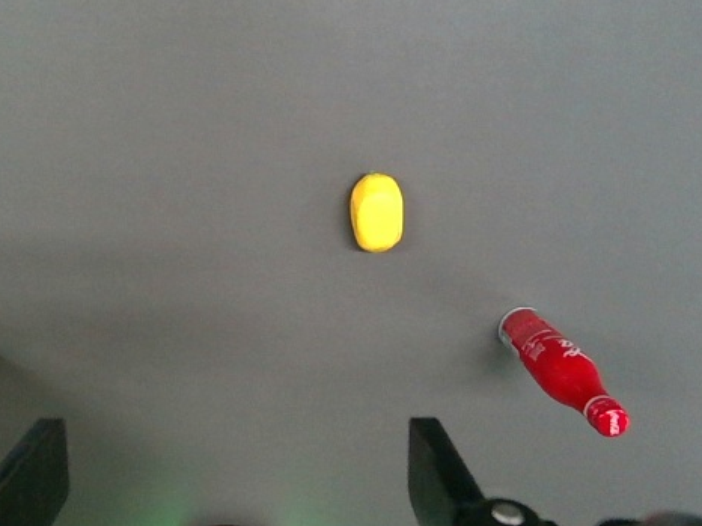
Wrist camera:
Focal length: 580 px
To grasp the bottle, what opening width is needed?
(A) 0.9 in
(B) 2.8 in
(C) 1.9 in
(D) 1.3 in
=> (C) 1.9 in
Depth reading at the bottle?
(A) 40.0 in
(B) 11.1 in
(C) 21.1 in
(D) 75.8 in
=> (C) 21.1 in
